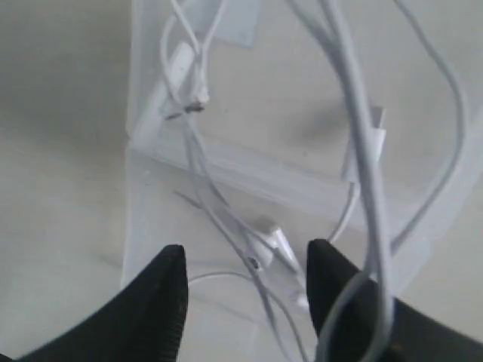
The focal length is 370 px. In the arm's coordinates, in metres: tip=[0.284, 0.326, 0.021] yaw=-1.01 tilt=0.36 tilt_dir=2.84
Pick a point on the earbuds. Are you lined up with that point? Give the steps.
Earbuds: at (272, 237)
Spot straight below the gripper: (270, 196)
Gap right in the image: about 0.003 m
Gap up in the image: about -0.022 m
Image right, in the arm's axes = (cos(yaw), sin(yaw)) = (cos(-1.01), sin(-1.01)) = (0.532, -0.847)
Image up, in the arm's axes = (-sin(yaw), cos(yaw)) = (0.847, 0.532)
Move = gap right * image right + gap up * image up = 0.003 * (0.532, -0.847) + (-0.022) * (0.847, 0.532) = (-0.017, -0.014) m
Goal = tip + move = (0.284, 0.326) + (-0.017, -0.014) = (0.267, 0.312) m
Distance to move = sqrt((-0.017)^2 + (-0.014)^2) = 0.022 m
Lined up (within 0.02 m)? 0.022 >= 0.02, so no
